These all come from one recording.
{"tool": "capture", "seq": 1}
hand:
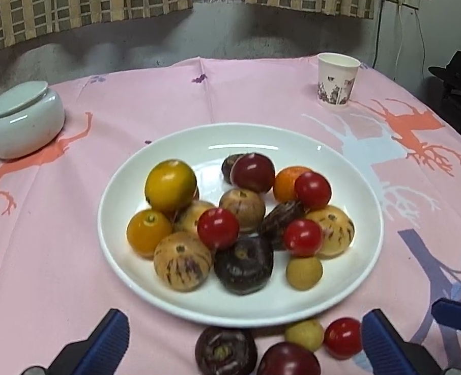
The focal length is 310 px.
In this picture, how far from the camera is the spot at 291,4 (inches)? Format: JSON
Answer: {"estimate_in": 34.1}
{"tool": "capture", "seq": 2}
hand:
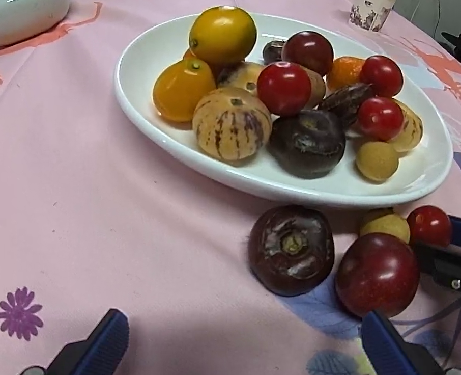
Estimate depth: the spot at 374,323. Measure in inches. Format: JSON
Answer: {"estimate_in": 3.7}
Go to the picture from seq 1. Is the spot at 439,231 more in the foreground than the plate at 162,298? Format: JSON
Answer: {"estimate": false}
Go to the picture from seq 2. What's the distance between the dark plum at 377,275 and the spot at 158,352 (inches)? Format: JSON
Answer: {"estimate_in": 3.8}
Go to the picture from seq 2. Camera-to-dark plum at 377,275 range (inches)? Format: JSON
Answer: {"estimate_in": 4.5}
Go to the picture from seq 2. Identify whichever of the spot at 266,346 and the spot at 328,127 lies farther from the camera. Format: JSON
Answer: {"estimate": "spot at 328,127"}
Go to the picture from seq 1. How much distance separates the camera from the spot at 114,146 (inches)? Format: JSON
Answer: {"estimate_in": 15.6}
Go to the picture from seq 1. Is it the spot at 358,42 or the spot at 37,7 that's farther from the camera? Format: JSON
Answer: {"estimate": "spot at 358,42"}
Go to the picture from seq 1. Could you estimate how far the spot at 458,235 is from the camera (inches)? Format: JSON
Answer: {"estimate_in": 10.9}
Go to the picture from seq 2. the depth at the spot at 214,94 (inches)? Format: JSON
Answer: {"estimate_in": 6.4}
